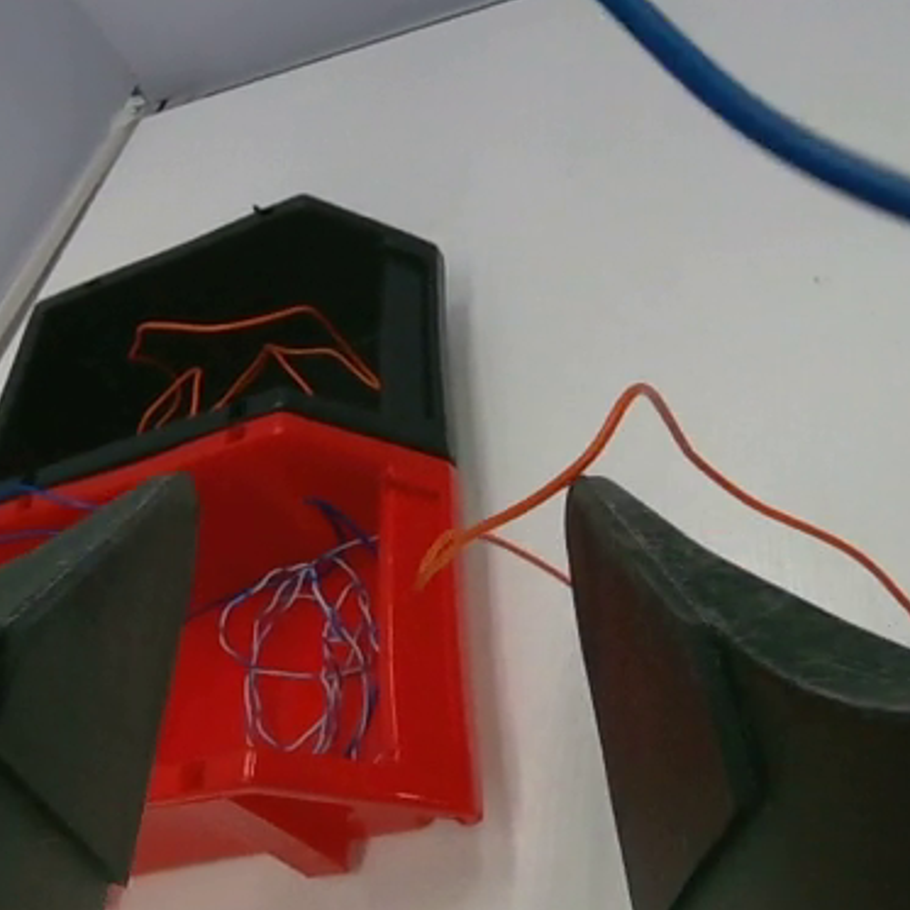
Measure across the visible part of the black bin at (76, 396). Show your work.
Real span: about 18.0 cm
Edge pixels: (14, 369), (440, 318)
Span in the image = sqrt((440 - 14)^2 + (369 - 318)^2) = 429 px
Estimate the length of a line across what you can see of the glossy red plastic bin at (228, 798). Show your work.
Real span: about 13.9 cm
Edge pixels: (243, 422), (336, 871)
Span in the image = sqrt((336 - 243)^2 + (871 - 422)^2) = 459 px
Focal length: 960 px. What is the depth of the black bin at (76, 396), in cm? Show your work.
Distance from the camera = focal length * real span / span in the image = 960 * 18.0 / 429 = 40.3 cm
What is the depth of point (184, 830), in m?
0.27
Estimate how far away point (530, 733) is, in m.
0.29
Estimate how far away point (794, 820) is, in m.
0.06
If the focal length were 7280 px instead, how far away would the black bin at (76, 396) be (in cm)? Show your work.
Distance from the camera = focal length * real span / span in the image = 7280 * 18.0 / 429 = 305.5 cm
